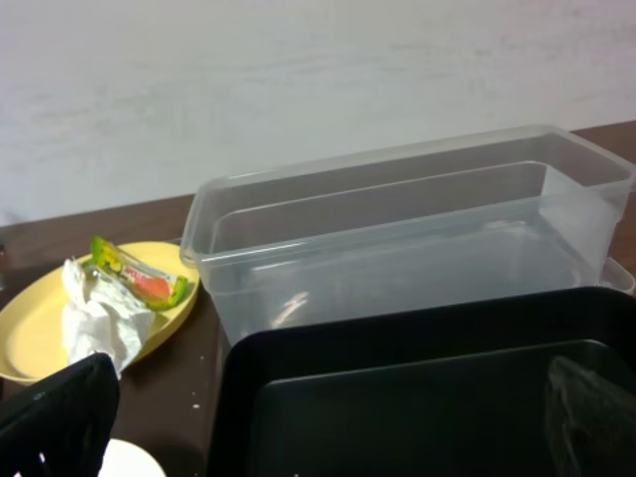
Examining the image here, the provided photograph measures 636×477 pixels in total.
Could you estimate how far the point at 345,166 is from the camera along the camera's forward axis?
0.384 m

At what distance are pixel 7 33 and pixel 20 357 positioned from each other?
0.383 meters

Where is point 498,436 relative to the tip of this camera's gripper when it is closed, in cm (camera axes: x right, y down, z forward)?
(10.5, 8.2, 15.4)

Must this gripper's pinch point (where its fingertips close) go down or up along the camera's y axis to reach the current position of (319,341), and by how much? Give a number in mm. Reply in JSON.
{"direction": "down", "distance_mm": 36}

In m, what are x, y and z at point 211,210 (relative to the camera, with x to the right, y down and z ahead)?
(-0.088, -0.024, 0.359)

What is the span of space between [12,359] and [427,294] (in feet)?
1.132

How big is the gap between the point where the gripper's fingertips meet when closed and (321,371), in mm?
219

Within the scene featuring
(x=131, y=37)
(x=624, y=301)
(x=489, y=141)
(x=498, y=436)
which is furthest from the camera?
(x=131, y=37)

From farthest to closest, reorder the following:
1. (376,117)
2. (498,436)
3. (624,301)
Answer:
(376,117)
(624,301)
(498,436)

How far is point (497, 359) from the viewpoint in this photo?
295 millimetres

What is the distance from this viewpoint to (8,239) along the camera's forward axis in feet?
1.911

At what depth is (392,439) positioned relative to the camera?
0.257m

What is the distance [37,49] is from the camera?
0.511 metres

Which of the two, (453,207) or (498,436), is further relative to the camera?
(453,207)

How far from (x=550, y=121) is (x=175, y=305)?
55.6 cm

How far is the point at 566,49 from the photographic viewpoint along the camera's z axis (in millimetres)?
556

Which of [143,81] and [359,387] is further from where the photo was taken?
[143,81]

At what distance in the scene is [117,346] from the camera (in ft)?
1.043

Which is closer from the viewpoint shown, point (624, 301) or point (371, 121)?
point (624, 301)

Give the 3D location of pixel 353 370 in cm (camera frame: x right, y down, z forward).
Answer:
(2.5, 9.3, 30.5)

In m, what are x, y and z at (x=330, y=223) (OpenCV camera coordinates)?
(0.012, -0.015, 0.414)

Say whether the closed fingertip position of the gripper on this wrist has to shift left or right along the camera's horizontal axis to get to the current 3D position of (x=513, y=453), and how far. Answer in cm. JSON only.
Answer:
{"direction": "right", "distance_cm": 10.9}

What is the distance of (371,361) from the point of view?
303 mm

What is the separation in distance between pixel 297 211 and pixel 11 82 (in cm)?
41.3

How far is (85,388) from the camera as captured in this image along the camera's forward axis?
0.277 ft

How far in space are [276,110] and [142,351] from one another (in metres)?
0.354

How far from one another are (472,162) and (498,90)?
248 millimetres
